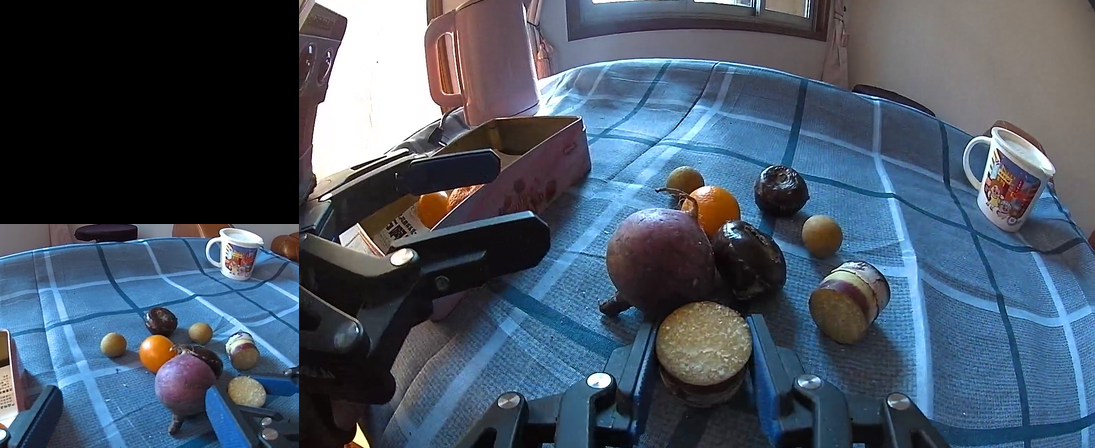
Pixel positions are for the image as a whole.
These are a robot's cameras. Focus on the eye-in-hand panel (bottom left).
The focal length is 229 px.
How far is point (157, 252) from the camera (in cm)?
46.6
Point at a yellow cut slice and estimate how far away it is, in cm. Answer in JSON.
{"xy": [246, 391], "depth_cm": 15.9}
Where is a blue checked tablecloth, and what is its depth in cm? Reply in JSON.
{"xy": [80, 304], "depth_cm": 33.0}
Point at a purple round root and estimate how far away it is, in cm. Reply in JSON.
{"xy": [183, 384], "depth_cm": 15.6}
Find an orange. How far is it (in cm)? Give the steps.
Location: (155, 353)
Edges: (141, 364), (169, 339)
Apparent span = √((169 - 141)² + (364 - 339)²) = 38 px
Physical span ≈ 3.5 cm
Depth = focal length × physical span / apparent span = 229 × 3.5 / 38 = 21.1 cm
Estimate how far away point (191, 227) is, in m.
1.43
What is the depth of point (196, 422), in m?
0.17
